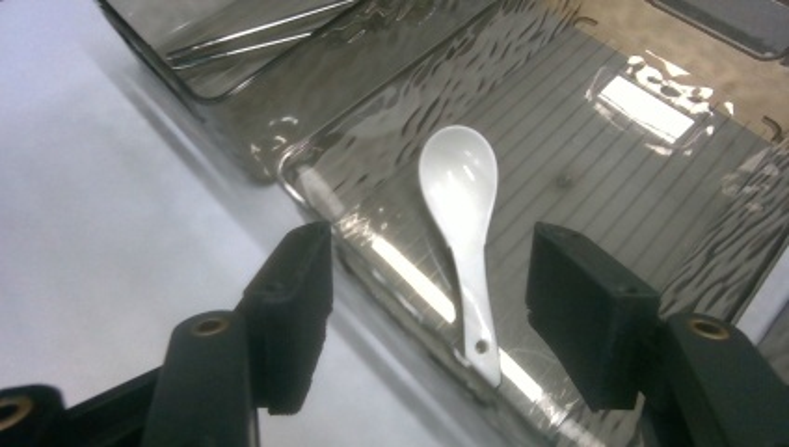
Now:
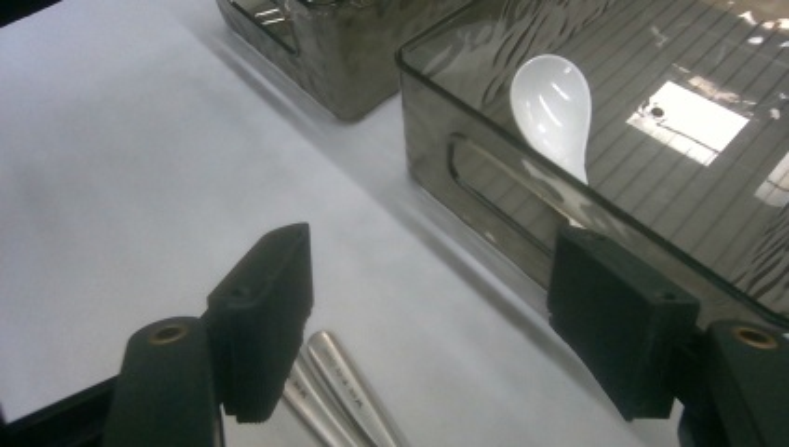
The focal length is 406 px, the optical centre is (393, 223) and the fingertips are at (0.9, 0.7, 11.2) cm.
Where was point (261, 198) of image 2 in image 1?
[171, 270]
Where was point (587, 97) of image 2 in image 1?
[493, 169]
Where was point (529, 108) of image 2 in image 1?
[436, 182]
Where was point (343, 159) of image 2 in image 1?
[254, 226]
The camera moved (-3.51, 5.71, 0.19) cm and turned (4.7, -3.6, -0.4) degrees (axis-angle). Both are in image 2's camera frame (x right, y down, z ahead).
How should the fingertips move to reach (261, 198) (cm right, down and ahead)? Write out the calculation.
In image 1: (171, 270)
Lens distortion: small
Without the rotation = (171, 270) rotated by (-4.7, 3.6, 0.4) degrees = (200, 301)
Disparity in y = 301 − 198 = 103 px
Pixels from centre = 301 − 223 = 78 px
Depth = (focal length × move down − pixels from centre × move ahead) ÷ disparity = (406 × 5.71 − 78 × 0.19) ÷ 103 = (2318.26 − 14.82) ÷ 103 = 2303.44 ÷ 103 = 22.4 cm
Right of the camera = (x − centre x) × depth ÷ focal length = (261 − 393) × 22.4 ÷ 406 = -7.3 cm
Down from the camera = (y − centre y) × depth ÷ focal length = (198 − 223) × 22.4 ÷ 406 = -1.4 cm
From the fingertips = (right, down, depth) − fingertips = (-7.3, -1.4, 22.4) − (0.9, 0.7, 11.2) = (-8.2, -2.1, 11.2) cm
Between the fingers? no
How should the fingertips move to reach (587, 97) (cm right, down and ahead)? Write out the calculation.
In image 1: (493, 169)
Lens distortion: small
Without the rotation = (493, 169) rotated by (-4.7, 3.6, 0.4) degrees = (520, 203)
Disparity in y = 203 − 97 = 106 px
Pixels from centre = 203 − 223 = -20 px
Depth = (focal length × move down − pixels from centre × move ahead) ÷ disparity = (406 × 5.71 − (-20) × 0.19) ÷ 106 = (2318.26 − (-3.8)) ÷ 106 = 2322.06 ÷ 106 = 21.9 cm
Right of the camera = (x − centre x) × depth ÷ focal length = (587 − 393) × 21.9 ÷ 406 = 10.5 cm
Down from the camera = (y − centre y) × depth ÷ focal length = (97 − 223) × 21.9 ÷ 406 = -6.8 cm
From the fingertips = (right, down, depth) − fingertips = (10.5, -6.8, 21.9) − (0.9, 0.7, 11.2) = (9.6, -7.5, 10.7) cm
Between the fingers? no
